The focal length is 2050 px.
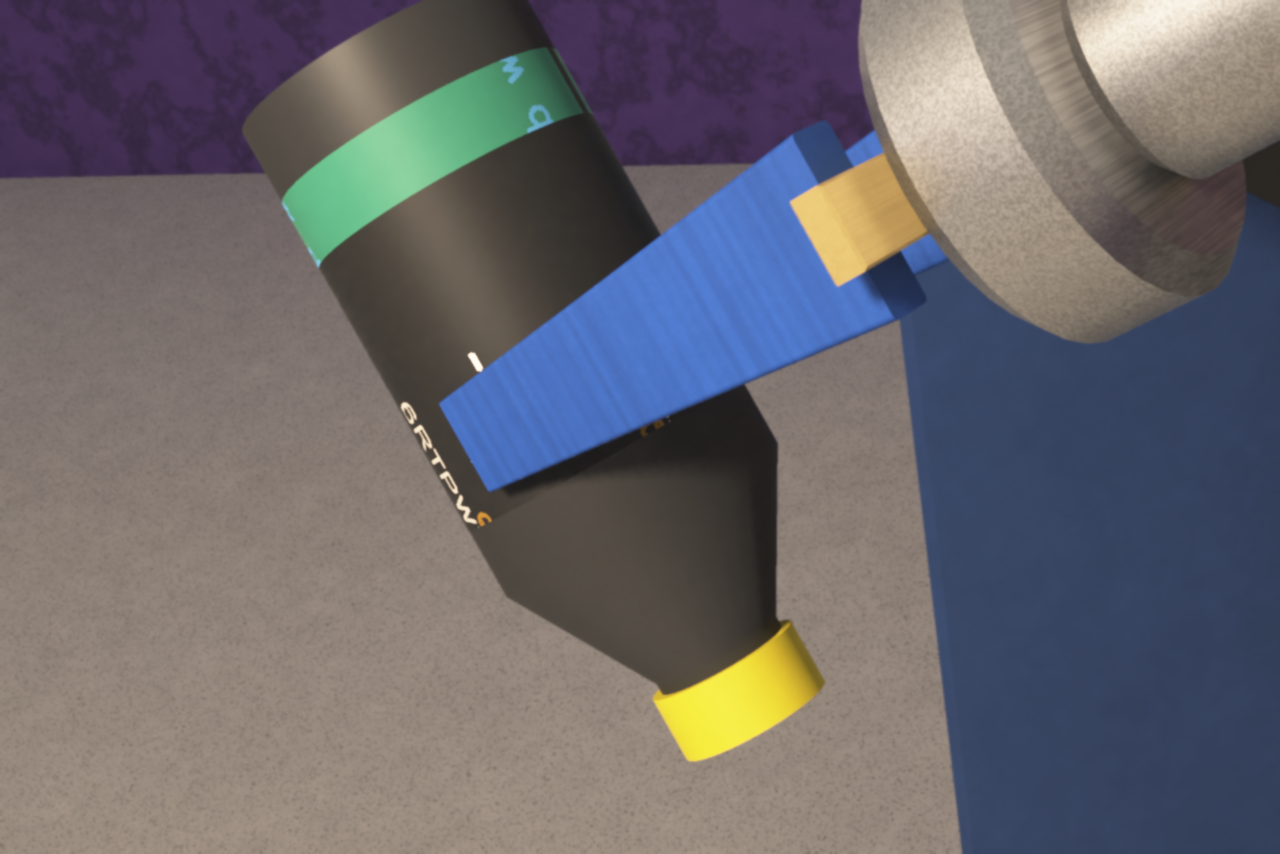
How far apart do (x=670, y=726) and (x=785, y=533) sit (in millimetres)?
2013

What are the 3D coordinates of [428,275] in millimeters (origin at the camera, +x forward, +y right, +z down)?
(357, -37, -26)

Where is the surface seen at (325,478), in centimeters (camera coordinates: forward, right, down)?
(272.1, -41.8, 6.8)

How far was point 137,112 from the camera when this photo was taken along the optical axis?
4040 mm

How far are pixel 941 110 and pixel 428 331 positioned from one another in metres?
0.111

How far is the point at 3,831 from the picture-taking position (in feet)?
6.890

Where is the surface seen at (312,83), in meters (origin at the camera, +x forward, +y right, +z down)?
(0.357, -0.057, -0.060)

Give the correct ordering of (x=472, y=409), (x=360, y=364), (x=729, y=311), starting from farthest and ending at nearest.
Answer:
(x=360, y=364), (x=472, y=409), (x=729, y=311)

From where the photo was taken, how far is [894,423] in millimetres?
2594

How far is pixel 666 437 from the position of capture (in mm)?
359

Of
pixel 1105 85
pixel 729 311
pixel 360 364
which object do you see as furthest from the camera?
pixel 360 364

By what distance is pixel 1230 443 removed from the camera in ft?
4.190

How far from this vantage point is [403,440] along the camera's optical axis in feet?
9.147

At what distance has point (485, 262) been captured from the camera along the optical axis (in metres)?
0.355

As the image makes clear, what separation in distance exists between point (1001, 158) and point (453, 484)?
131 millimetres

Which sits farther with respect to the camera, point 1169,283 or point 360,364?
point 360,364

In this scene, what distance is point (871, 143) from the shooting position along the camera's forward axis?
36.8 centimetres

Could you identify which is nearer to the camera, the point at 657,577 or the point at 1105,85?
the point at 1105,85

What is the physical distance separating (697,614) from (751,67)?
3.190m

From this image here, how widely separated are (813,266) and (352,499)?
2.387 m

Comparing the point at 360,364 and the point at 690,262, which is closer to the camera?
the point at 690,262

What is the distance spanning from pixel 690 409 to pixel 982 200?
0.288 ft

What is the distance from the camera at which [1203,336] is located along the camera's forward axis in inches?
48.82
